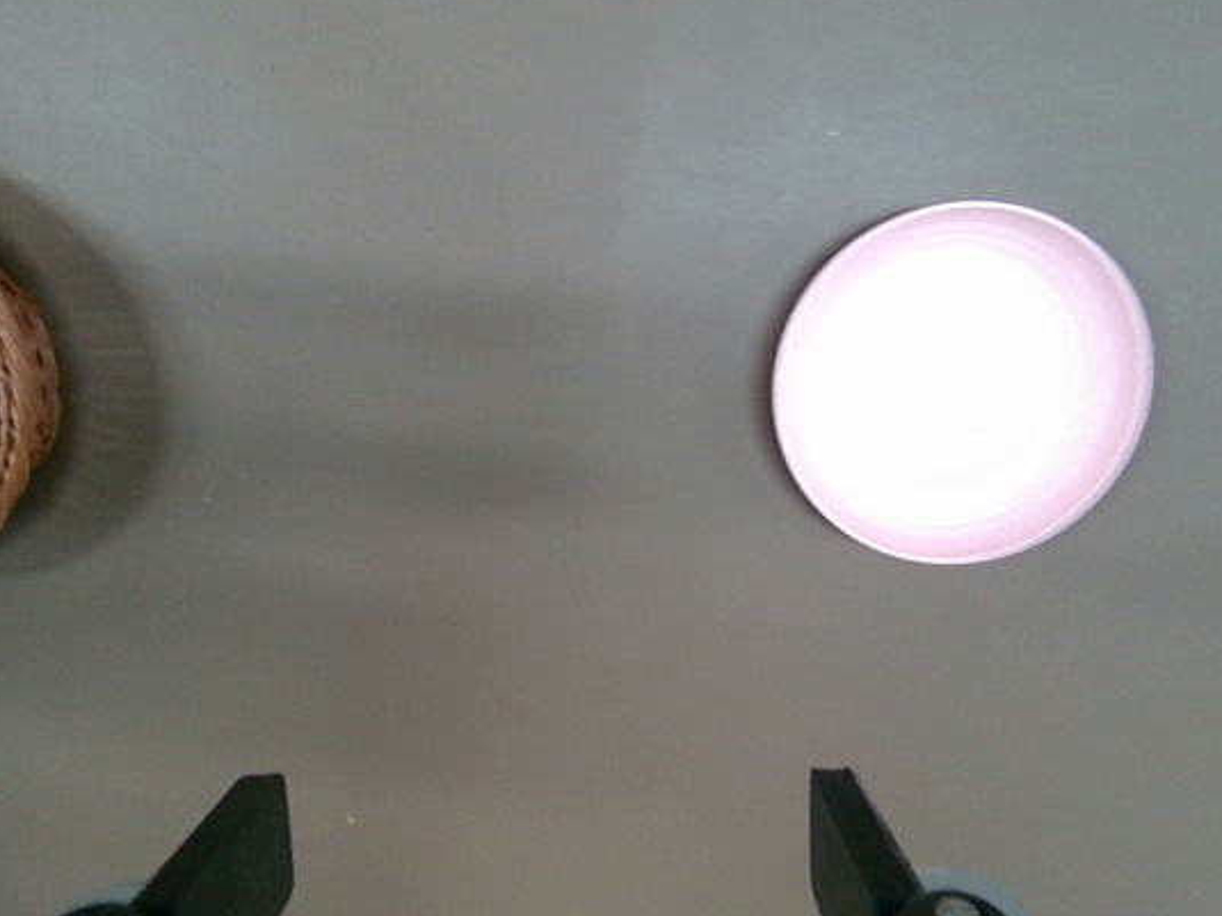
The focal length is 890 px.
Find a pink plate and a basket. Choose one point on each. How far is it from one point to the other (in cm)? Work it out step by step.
Pink plate: at (965, 352), depth ≈ 48.1 cm
Basket: at (21, 371), depth ≈ 46.5 cm
Gap in the image plane ≈ 50.7 cm
Depth gap = 48.1 - 46.5 = 1.6 cm
Straight-line distance = √(gap in the image plane² + depth gap²) = √(50.7² + 1.6²) = 50.7 cm
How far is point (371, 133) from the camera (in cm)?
48.6
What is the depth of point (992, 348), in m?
0.48
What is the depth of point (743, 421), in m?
0.51
